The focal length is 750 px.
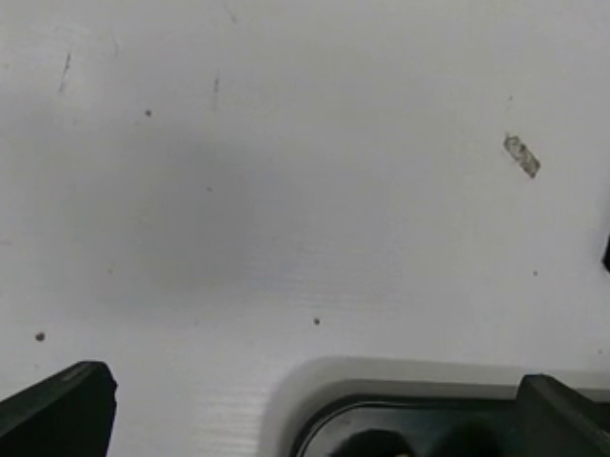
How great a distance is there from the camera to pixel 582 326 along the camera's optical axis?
458 mm

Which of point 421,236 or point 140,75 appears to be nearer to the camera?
point 140,75

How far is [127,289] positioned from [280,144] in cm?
9.9

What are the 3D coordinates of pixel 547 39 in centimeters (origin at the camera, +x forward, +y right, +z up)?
(40.4, 13.0, 10.0)

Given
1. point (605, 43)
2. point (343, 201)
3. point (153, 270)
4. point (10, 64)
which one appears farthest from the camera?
point (605, 43)

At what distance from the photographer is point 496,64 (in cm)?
39.6

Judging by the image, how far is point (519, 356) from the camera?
44.5cm

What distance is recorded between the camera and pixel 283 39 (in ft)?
1.159

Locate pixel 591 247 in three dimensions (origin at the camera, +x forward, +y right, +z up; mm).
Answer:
(446, 173, -12)

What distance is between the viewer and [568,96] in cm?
41.6

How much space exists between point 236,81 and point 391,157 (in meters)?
0.088

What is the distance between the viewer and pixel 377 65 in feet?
1.222

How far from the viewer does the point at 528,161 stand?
417mm

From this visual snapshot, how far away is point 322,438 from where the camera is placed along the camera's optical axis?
15.86 inches

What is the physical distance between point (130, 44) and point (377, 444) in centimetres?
24.6

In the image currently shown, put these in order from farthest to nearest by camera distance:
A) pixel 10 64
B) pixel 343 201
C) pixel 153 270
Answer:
pixel 343 201
pixel 153 270
pixel 10 64

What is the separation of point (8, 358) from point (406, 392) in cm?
21.1

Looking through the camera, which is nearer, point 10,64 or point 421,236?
point 10,64

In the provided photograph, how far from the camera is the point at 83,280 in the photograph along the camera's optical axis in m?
0.344

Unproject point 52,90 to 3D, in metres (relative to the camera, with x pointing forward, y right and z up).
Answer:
(0.323, -0.104, 0.057)

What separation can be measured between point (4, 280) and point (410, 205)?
0.200 metres

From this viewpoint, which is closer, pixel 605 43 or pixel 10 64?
pixel 10 64

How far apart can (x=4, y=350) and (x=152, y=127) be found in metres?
0.120
